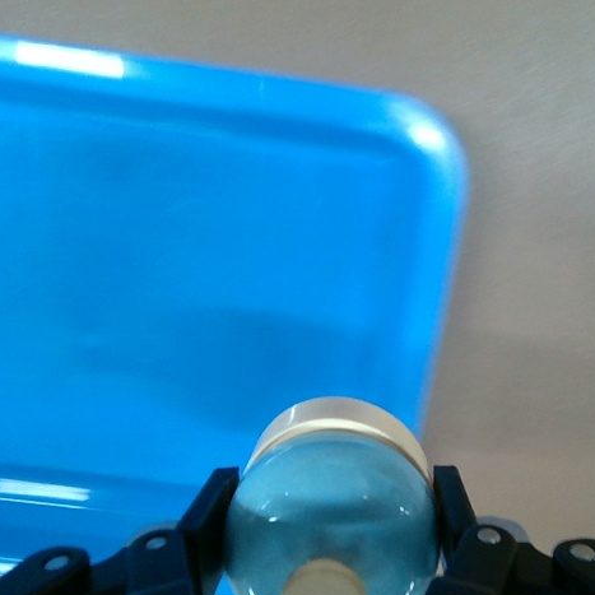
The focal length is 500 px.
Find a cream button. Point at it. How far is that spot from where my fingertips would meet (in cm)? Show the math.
Where the fingertips would meet: at (334, 487), depth ≈ 16.4 cm
Cream button: at (325, 589), depth ≈ 11.3 cm
Ahead = object depth - fingertip depth = 11.3 - 16.4 = -5.1 cm
Right of the fingertips ≈ 0.1 cm
Down from the fingertips ≈ 0.5 cm
Straight-line distance = √(ahead² + right² + down²) = √((-5.1)² + 0.1² + 0.5²) = 5.1 cm
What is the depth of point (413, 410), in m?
0.23
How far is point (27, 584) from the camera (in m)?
0.10
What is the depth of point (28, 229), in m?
0.23
